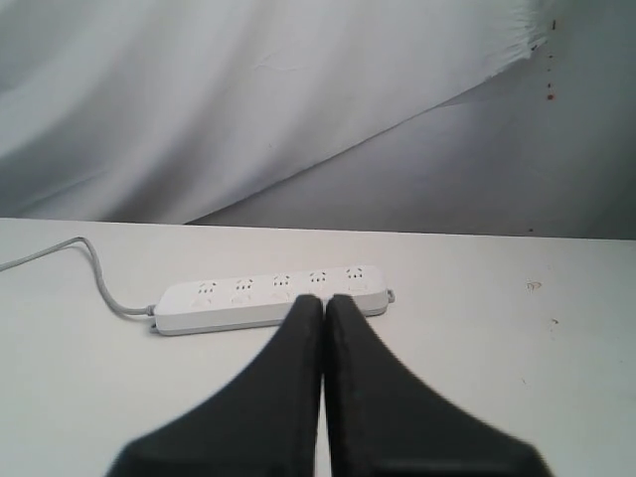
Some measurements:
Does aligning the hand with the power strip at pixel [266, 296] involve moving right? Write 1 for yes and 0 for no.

0

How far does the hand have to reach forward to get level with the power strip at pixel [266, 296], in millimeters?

362 mm in the pointing direction.

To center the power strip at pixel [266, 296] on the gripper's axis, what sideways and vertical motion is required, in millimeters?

It's 52 mm to the left and 188 mm down in the gripper's frame.

